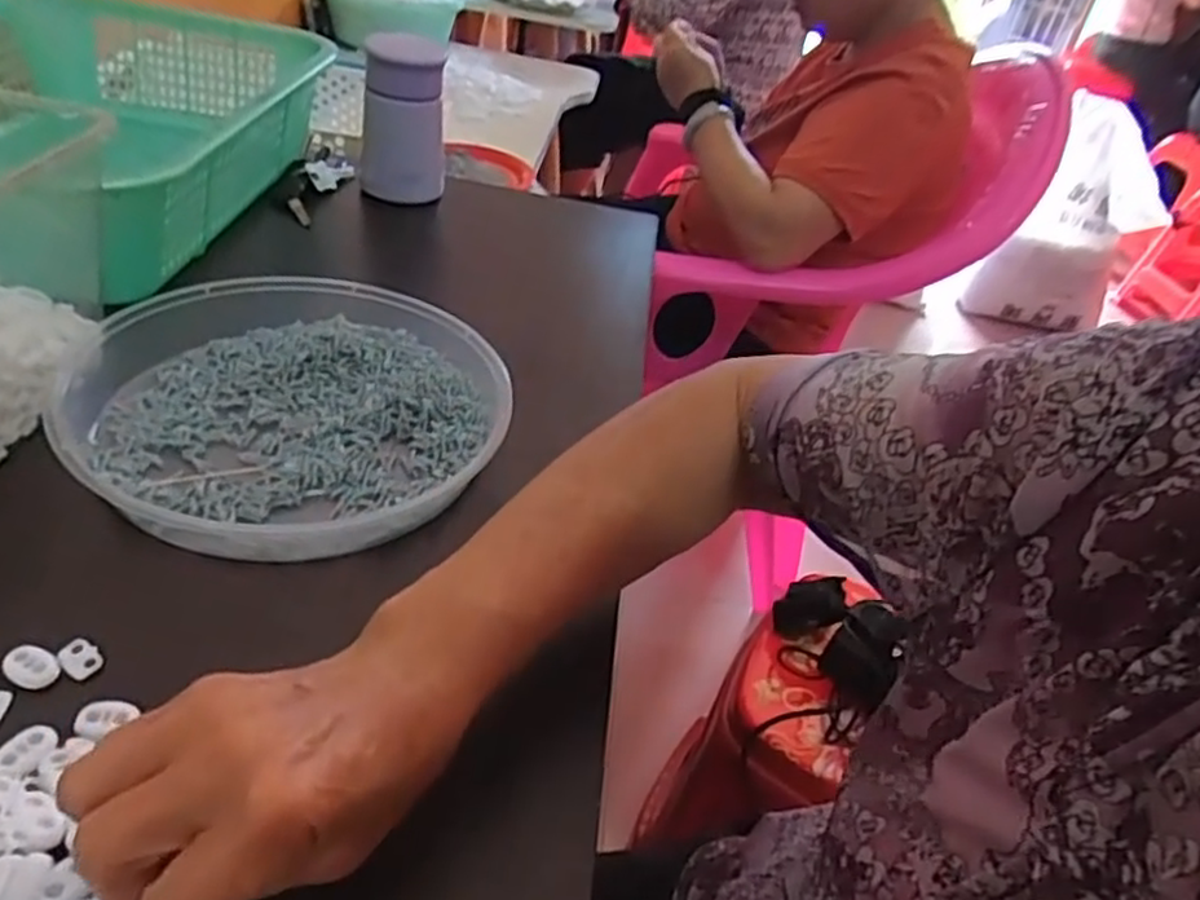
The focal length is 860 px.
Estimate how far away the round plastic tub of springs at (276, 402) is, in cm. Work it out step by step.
Opposite edges: (43, 420), (511, 420)
True span: about 26.3 cm
Span in the image = 511 - 43 = 468 px
Depth = focal length * true span / span in the image = 860 * 26.3 / 468 = 48.3 cm
